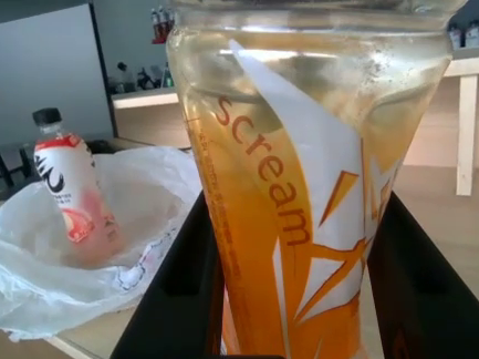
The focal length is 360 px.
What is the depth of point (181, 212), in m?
0.596
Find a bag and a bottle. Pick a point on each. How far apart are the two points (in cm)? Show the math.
Bag: at (44, 295), depth ≈ 39.7 cm
Bottle: at (64, 162), depth ≈ 45.4 cm
Gap across the image ≈ 15.3 cm
Depth gap = 45.4 − 39.7 = 5.7 cm
Total distance = √(gap across the image² + depth gap²) = √(15.3² + 5.7²) = 16.3 cm
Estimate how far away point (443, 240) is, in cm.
40.9
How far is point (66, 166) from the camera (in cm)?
45.7
